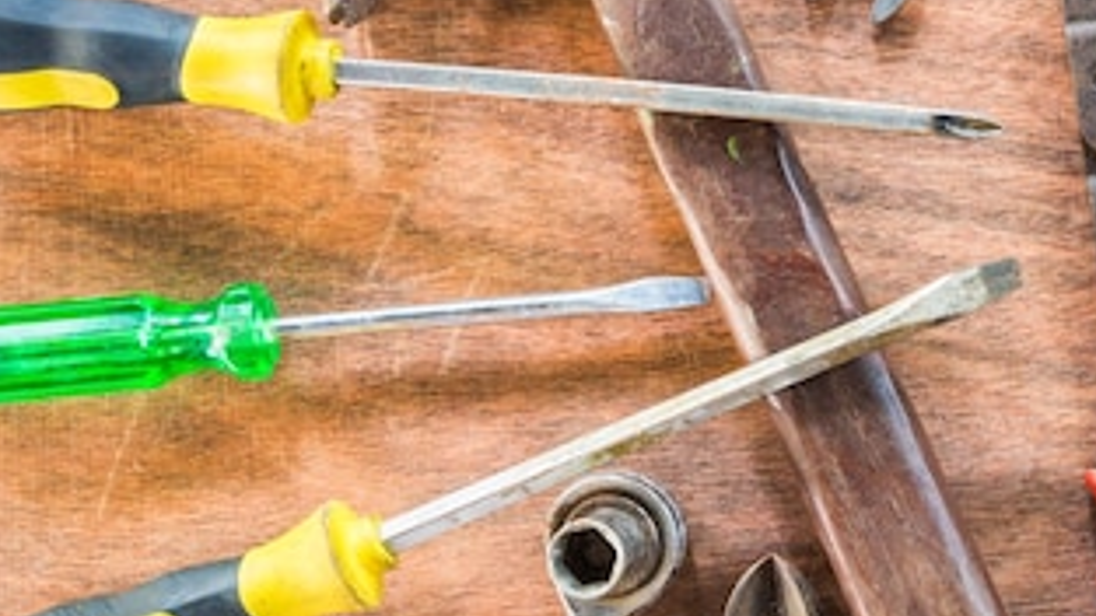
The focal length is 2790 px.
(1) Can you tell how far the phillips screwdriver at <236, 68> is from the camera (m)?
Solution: 0.612 m from the camera.
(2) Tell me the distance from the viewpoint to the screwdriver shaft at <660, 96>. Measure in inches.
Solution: Roughly 24.0 in from the viewpoint.
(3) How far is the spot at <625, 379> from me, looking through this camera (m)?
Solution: The spot at <625, 379> sits about 0.647 m away.
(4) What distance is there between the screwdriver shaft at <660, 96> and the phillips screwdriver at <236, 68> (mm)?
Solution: 94 mm
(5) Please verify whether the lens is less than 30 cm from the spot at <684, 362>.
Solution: No.
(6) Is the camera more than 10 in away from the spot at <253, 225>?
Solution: Yes.
